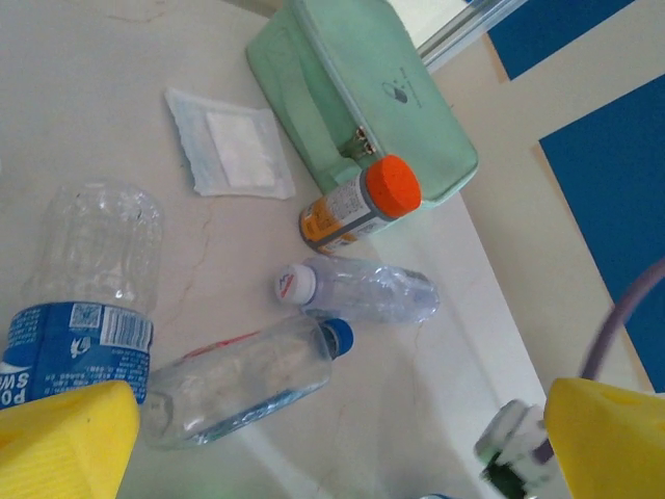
If this photo were rotated 180 degrees, would the orange-capped jar end up to the left or right of the barcode bottle @ (84, 330)?
left
In photo terms, if a rope tied to the barcode bottle @ (84, 330) is pulled rightwards, does the barcode bottle @ (84, 330) move toward the centre or away from the centre?
toward the centre
